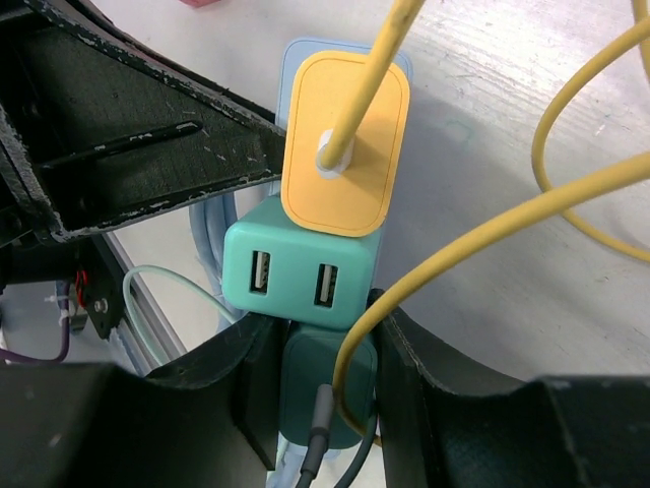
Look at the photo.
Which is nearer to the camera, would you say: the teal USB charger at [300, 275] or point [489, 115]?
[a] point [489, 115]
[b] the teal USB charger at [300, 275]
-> [b]
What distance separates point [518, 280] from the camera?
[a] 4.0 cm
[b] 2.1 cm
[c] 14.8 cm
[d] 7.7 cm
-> [c]
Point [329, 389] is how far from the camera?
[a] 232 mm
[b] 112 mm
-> [b]
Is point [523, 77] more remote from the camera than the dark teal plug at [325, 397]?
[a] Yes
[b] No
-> [a]
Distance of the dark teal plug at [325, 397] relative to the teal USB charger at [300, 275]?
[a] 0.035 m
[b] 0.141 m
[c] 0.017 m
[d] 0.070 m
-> [a]
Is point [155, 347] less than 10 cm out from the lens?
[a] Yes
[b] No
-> [b]
